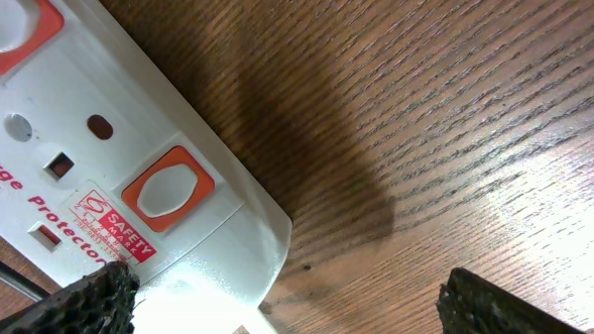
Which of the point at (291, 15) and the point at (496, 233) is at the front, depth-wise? The point at (291, 15)
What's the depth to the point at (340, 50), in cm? Approximately 9.7 cm
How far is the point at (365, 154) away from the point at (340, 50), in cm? Approximately 3.4 cm
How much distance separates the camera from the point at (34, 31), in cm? Approximately 7.8 cm
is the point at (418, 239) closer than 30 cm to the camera Yes
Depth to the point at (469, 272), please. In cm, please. Approximately 8.7 cm
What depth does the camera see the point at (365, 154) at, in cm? Approximately 10.9 cm
